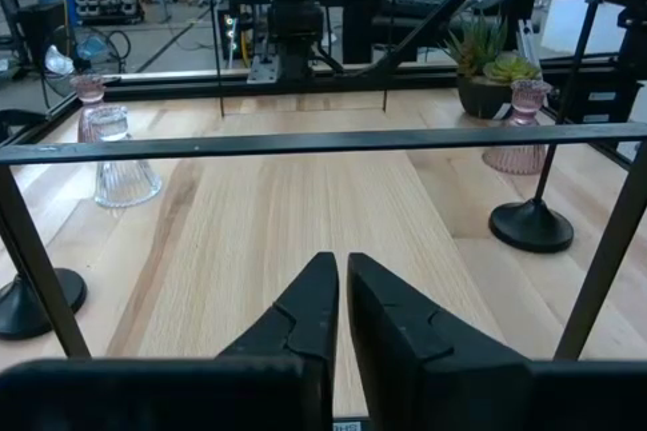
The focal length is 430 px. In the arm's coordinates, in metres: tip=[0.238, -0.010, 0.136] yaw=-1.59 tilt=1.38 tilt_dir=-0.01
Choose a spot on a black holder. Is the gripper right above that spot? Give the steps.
Black holder: at (15, 319)
Spot straight below the gripper: below the image
Offset right in the image: about -0.200 m
Offset up in the image: about 0.109 m
Image right, in the arm's axes = (cos(yaw), sin(yaw)) = (cos(-1.59), sin(-1.59)) = (-0.019, -1.000)
Image up, in the arm's axes = (-sin(yaw), cos(yaw)) = (1.000, -0.019)
Move = offset right * image right + offset up * image up = -0.200 * (-0.019, -1.000) + 0.109 * (1.000, -0.019) = (0.113, 0.198) m
Target = tip + move = (0.238, -0.010) + (0.113, 0.198) = (0.351, 0.188) m
Distance to move = sqrt(0.113^2 + 0.198^2) = 0.228 m
Lined up (within 0.02 m)? 0.228 >= 0.02, so no
